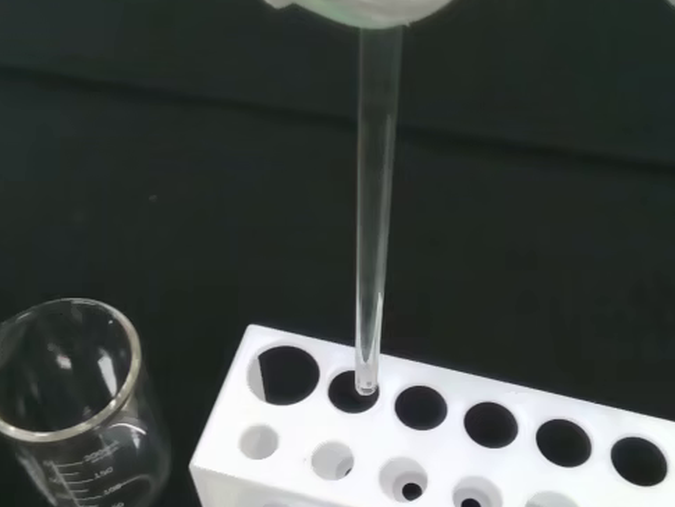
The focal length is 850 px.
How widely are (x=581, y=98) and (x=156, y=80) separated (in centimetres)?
30.2

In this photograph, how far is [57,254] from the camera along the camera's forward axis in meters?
0.515

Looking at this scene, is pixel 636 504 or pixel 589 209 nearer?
pixel 636 504

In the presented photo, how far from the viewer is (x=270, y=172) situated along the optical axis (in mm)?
556

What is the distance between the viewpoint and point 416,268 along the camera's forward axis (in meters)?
0.503

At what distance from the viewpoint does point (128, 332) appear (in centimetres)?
36.1

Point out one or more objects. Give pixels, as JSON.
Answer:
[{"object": "rod", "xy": [372, 208]}]

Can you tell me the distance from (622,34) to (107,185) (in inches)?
15.36

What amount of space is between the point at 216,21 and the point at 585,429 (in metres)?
0.450

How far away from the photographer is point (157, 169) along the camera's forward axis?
22.05 inches

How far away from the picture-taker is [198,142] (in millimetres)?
575

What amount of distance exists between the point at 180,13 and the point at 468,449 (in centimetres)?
46.3

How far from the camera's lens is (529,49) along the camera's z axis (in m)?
0.631

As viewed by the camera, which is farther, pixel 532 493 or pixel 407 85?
pixel 407 85

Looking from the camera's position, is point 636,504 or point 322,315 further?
point 322,315

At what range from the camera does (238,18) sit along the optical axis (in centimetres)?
66.2

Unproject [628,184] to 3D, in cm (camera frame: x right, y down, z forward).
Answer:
(18.4, -4.4, 54.2)

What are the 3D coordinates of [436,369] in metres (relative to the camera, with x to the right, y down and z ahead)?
(0.041, 0.049, 0.357)
